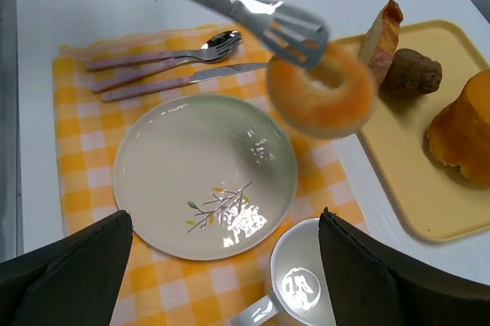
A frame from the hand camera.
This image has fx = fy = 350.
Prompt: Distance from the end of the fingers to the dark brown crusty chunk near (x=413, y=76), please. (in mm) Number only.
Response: 361

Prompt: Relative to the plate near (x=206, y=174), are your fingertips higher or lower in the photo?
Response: lower

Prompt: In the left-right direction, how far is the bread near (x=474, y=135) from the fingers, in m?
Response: right by 0.257

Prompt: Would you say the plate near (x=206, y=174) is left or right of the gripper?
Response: left

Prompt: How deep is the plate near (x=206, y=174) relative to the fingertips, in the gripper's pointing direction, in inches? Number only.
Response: 7.1

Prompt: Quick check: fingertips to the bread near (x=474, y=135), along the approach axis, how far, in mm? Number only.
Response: 190

